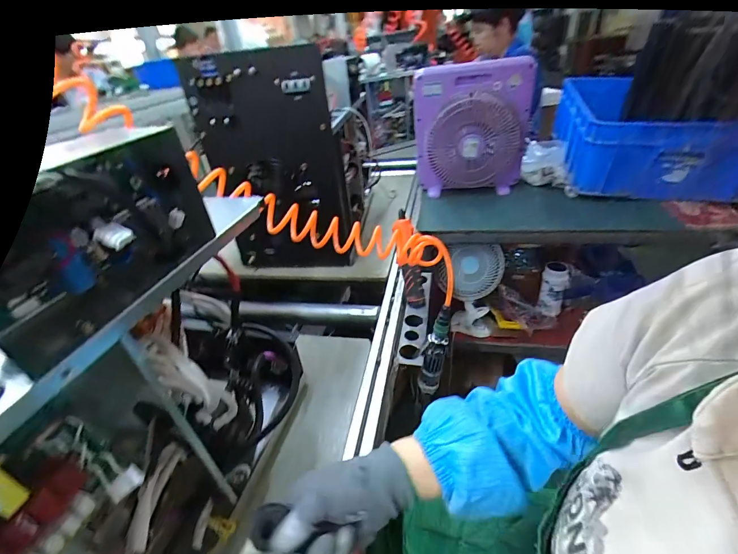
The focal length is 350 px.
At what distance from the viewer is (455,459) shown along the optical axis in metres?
0.332

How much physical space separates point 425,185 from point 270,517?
3.270 feet

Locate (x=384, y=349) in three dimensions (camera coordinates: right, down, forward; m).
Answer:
(0.029, 0.133, 0.648)

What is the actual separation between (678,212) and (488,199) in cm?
46.1

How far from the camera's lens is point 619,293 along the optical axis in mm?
1190

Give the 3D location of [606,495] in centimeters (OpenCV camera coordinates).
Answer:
(14.2, 13.0, 21.0)

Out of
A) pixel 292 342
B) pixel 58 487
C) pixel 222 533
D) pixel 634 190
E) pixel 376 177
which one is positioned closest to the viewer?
pixel 58 487

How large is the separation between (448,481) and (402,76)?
4.783ft

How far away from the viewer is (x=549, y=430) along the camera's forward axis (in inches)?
13.26

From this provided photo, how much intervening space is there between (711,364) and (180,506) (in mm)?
505

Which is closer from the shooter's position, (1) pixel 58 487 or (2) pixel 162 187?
(1) pixel 58 487

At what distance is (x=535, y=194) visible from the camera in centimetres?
104.3

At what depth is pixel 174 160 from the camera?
0.310 metres

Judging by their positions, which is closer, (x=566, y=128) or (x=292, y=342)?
(x=292, y=342)

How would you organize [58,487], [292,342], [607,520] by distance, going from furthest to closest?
[292,342]
[58,487]
[607,520]

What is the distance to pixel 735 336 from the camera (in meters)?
0.183

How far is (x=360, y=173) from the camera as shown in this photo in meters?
1.030

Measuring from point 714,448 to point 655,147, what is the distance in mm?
965

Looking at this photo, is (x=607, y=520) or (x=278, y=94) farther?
(x=278, y=94)

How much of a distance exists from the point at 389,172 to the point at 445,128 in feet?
1.478

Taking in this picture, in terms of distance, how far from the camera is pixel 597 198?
0.953m

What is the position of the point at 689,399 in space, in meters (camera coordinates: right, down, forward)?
(0.171, 0.066, 0.188)

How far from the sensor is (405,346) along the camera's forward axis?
0.681 metres
